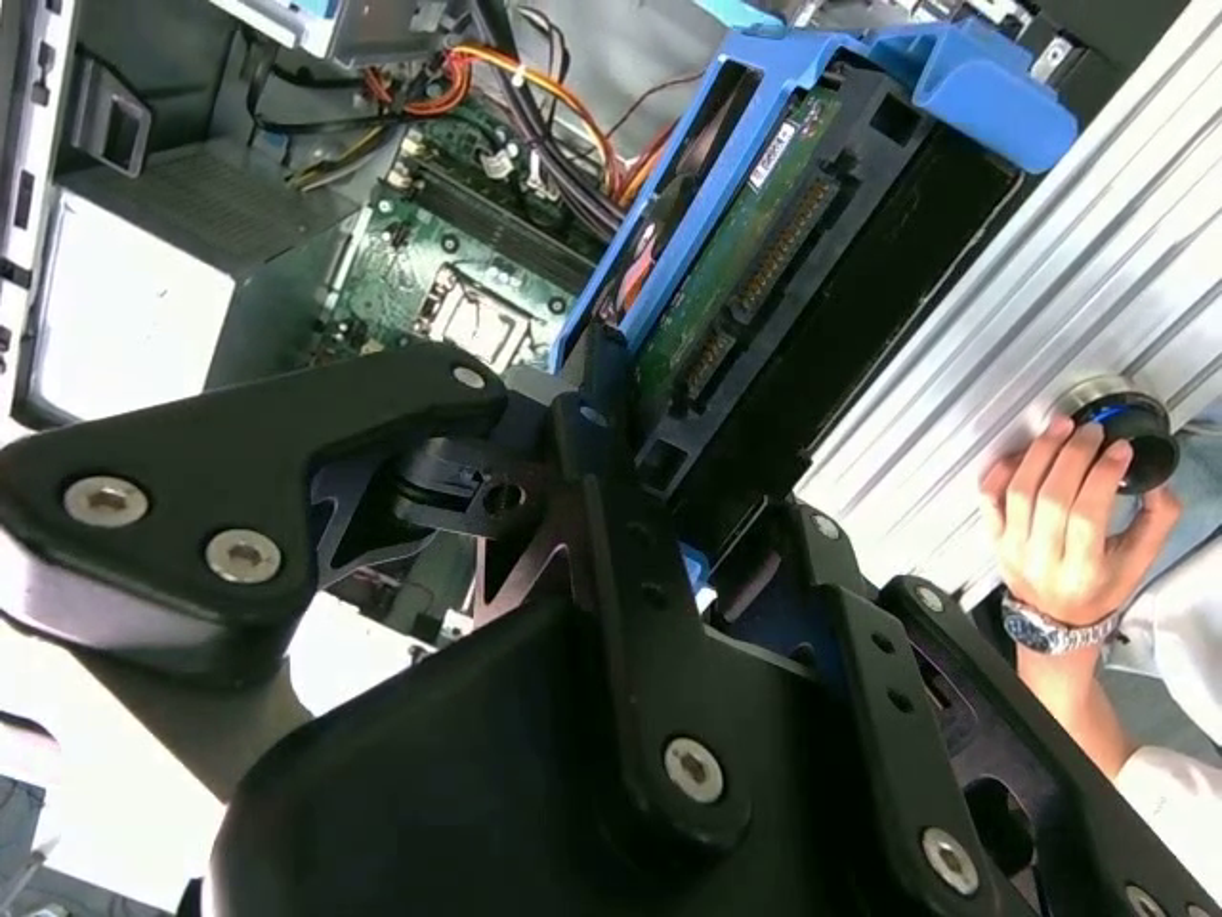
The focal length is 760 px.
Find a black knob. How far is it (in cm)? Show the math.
Pixel: (1125, 423)
Edge pixels: (1089, 377), (1165, 480)
Size in the image = √((1165 - 1089)² + (480 - 377)²) = 128 px
Actual size ≈ 7.6 cm
Depth = focal length × actual size / size in the image = 760 × 7.6 / 128 = 45.1 cm
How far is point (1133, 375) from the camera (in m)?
0.478
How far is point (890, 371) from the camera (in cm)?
49.3
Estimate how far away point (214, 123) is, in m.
0.442
